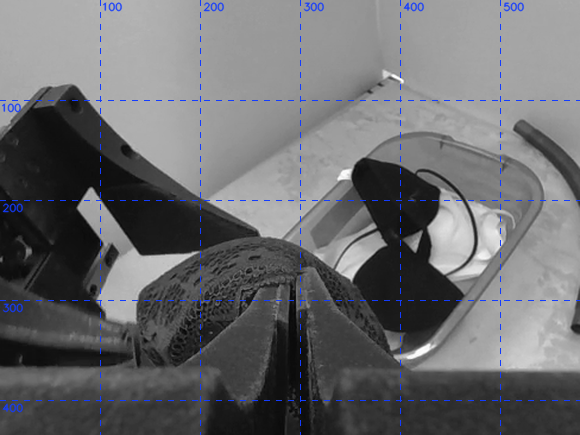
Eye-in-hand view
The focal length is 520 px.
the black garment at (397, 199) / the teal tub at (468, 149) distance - 5in
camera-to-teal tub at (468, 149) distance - 29in
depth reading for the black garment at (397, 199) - 27in
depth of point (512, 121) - 33in
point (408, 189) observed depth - 28in
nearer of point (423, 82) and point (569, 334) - point (569, 334)
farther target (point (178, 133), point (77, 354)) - point (178, 133)
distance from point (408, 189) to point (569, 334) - 11in
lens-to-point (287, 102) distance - 38in
